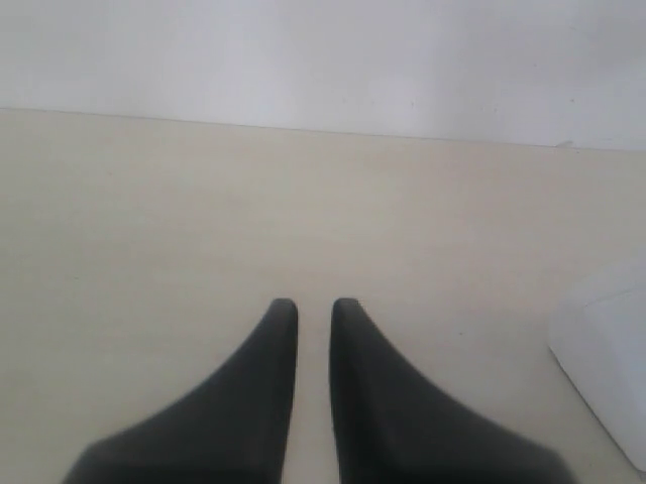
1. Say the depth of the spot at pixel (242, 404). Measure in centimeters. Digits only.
6.8
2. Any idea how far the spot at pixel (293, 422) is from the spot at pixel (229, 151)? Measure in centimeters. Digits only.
39.6
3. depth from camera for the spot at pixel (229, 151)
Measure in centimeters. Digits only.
63.2
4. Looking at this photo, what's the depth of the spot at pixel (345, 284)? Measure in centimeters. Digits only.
42.7
